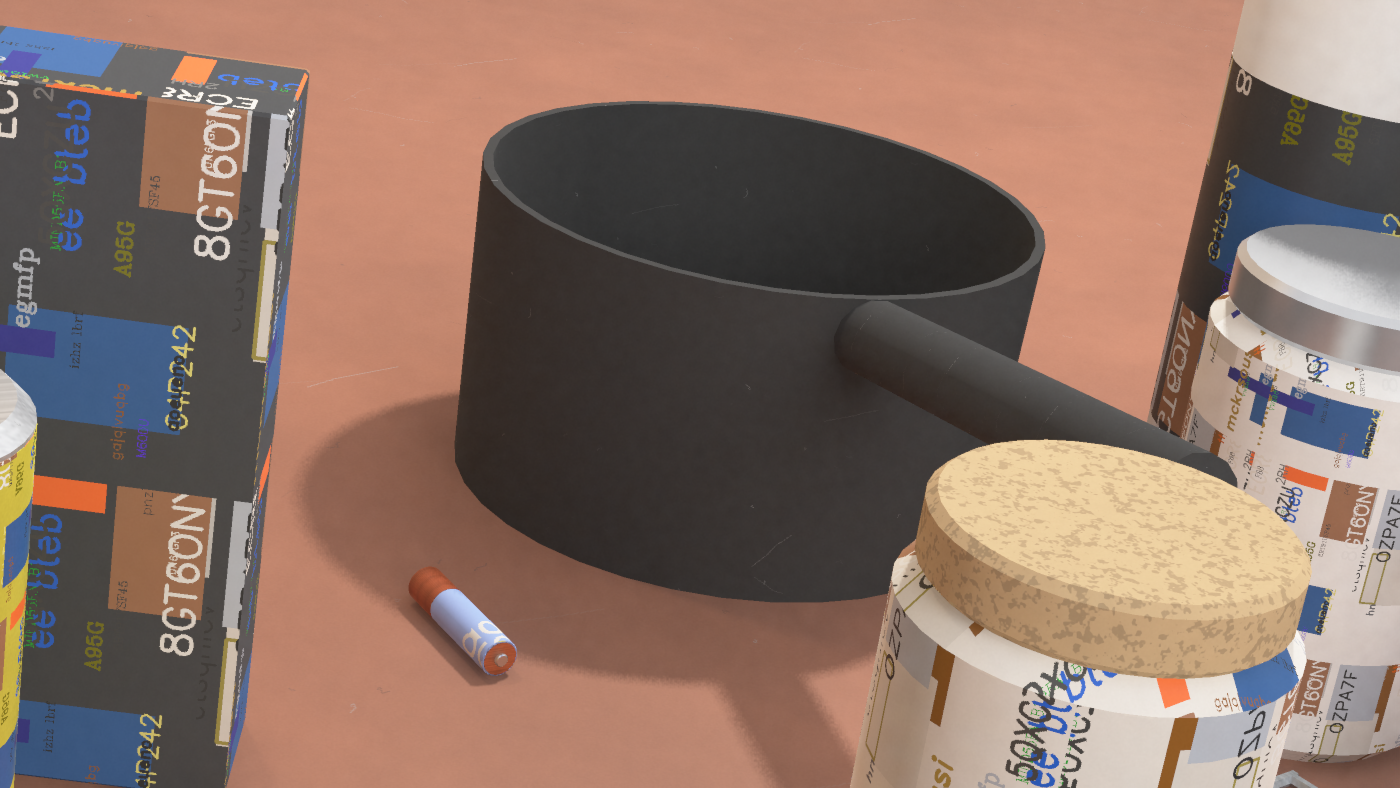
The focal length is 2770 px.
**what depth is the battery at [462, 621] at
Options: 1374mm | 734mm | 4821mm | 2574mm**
734mm

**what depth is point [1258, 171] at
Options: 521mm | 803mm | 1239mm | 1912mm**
803mm

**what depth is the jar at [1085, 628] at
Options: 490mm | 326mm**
490mm

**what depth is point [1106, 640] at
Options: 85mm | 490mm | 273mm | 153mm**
490mm

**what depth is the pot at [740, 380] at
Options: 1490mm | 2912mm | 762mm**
762mm

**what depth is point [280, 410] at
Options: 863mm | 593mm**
863mm

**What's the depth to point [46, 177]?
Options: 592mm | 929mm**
592mm

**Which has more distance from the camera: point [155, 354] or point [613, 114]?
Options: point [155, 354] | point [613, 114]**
point [613, 114]

